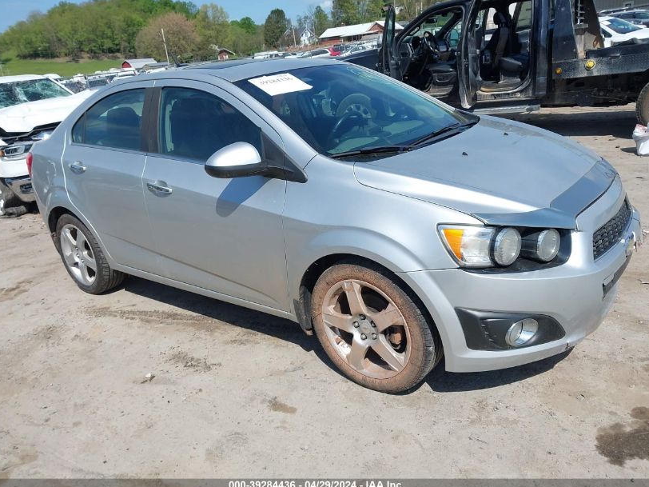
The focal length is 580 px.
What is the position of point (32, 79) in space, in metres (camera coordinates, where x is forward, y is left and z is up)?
(10.34, 5.27, 2.96)

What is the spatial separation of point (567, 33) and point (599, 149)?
166 cm

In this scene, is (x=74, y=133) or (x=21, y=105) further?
(x=21, y=105)

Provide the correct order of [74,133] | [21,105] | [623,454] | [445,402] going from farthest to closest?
[21,105], [74,133], [445,402], [623,454]

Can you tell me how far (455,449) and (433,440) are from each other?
0.38 feet

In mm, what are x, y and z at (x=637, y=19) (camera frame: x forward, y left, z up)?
(22471, -12180, 8713)

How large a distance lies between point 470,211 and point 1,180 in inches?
287

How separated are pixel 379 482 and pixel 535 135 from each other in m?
2.33

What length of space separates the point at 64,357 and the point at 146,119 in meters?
1.73

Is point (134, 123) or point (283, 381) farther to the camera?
point (134, 123)

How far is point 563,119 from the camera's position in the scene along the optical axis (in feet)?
35.9

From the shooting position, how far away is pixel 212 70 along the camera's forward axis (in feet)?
12.3

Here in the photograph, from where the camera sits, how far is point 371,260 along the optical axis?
285 cm

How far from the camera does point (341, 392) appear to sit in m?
3.20

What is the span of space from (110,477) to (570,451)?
2137 millimetres

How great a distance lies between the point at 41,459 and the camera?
9.66 feet

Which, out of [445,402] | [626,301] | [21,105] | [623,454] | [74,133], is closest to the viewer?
[623,454]

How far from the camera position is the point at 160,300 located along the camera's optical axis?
15.5 ft

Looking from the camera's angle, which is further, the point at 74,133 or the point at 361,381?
the point at 74,133

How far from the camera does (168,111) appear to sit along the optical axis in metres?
3.79

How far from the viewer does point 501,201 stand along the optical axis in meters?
2.66

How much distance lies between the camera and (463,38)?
8.28 metres

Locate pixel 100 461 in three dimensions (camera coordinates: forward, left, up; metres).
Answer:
(2.88, 1.12, -1.09)
